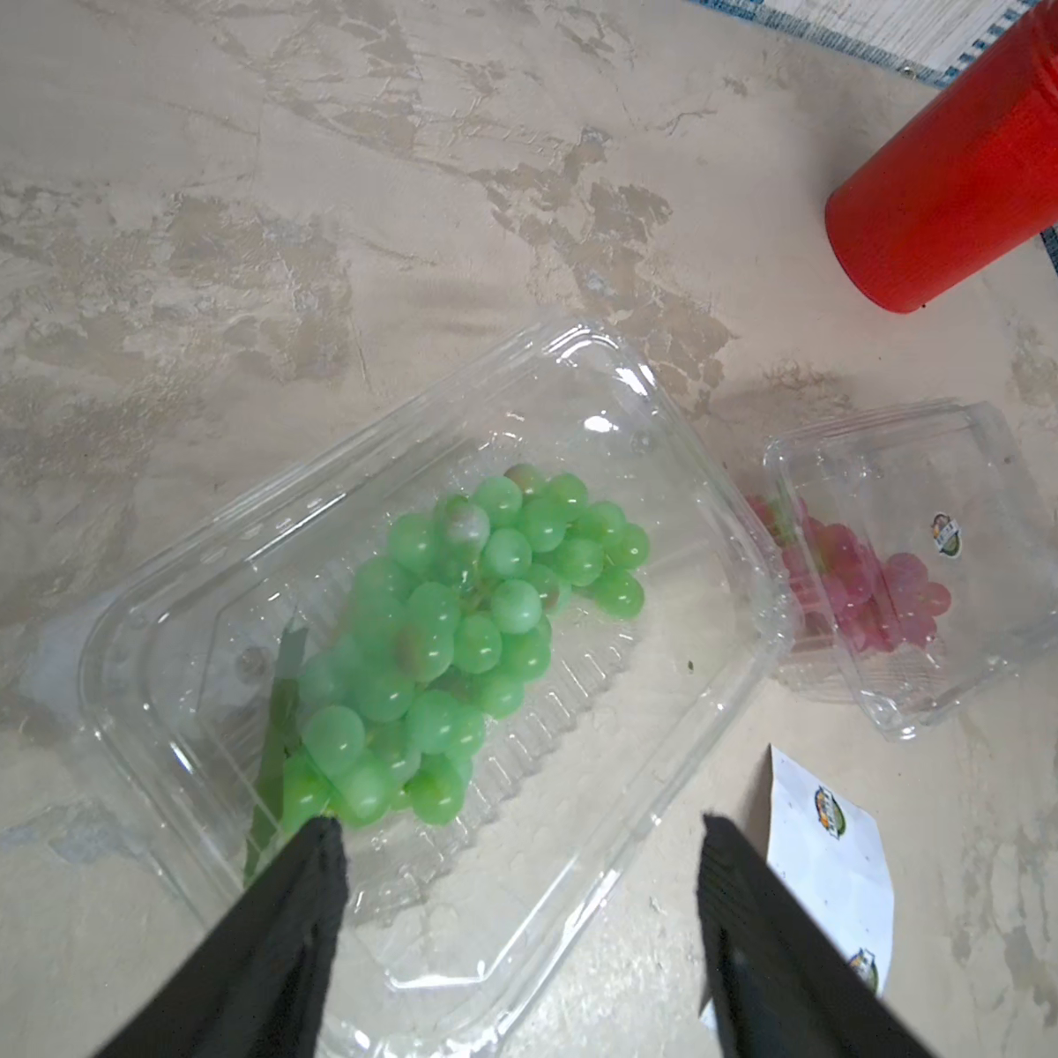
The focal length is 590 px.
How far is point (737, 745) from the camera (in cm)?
28.4
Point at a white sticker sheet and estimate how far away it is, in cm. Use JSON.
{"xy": [828, 853], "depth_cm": 28.4}
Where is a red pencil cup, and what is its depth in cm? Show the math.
Position in the image: (978, 182)
Opposite edges: (934, 100), (1038, 233)
Span in pixels = √((1038 - 934)² + (233 - 100)²) = 169 px
Physical span ≈ 10.0 cm
Distance from the camera = focal length · physical span / span in pixels = 590 · 10.0 / 169 = 34.9 cm
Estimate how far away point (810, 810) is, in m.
0.288
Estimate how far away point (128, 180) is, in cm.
24.7
